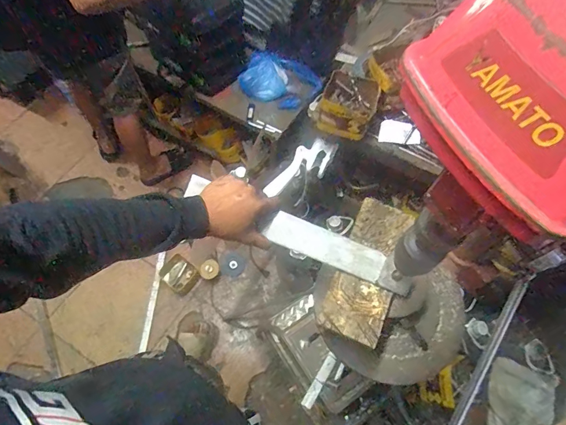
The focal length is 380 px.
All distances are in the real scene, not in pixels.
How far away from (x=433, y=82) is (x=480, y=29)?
0.122ft

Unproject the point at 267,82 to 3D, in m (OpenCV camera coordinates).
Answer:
(-0.055, -0.450, 1.326)

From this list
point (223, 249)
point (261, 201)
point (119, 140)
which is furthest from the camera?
point (119, 140)

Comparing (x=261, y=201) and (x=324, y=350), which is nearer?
(x=261, y=201)

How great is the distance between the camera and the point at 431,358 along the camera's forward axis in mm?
604

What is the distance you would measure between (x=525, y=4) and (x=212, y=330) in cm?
141.7

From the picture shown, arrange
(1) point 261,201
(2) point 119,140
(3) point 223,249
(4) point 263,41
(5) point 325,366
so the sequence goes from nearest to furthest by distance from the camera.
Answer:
(1) point 261,201
(5) point 325,366
(4) point 263,41
(3) point 223,249
(2) point 119,140

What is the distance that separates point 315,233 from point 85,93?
153.5 cm

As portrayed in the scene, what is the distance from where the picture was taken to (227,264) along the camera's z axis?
157.2cm

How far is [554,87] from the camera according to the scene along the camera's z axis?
0.20 m

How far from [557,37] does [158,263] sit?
151.2 centimetres

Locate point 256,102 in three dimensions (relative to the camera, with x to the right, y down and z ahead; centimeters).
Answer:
(-9.5, -38.7, 134.5)

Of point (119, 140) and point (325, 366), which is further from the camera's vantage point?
point (119, 140)

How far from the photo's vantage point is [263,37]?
130.5cm

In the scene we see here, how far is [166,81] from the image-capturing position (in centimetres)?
149.2

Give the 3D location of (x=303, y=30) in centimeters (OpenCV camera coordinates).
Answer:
(7.3, -64.2, 135.5)

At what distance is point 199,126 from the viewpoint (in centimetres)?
152.5

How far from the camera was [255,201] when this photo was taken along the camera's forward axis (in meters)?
0.55

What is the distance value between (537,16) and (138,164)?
71.32 inches

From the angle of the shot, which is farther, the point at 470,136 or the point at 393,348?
the point at 393,348

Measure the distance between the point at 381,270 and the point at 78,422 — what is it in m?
0.45

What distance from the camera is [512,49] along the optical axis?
208 millimetres

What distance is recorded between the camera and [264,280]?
1575 millimetres
